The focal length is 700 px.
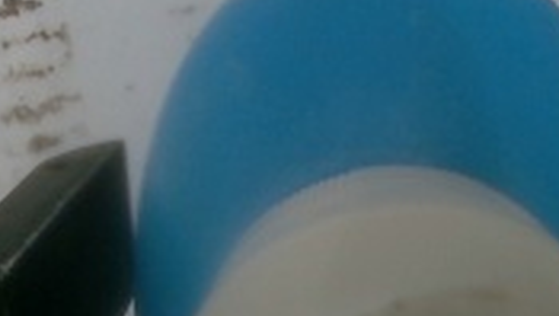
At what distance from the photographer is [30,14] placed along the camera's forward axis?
0.229 metres

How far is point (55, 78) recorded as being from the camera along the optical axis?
233 millimetres

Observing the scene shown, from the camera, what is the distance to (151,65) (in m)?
0.230

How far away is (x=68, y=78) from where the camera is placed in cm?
23.3
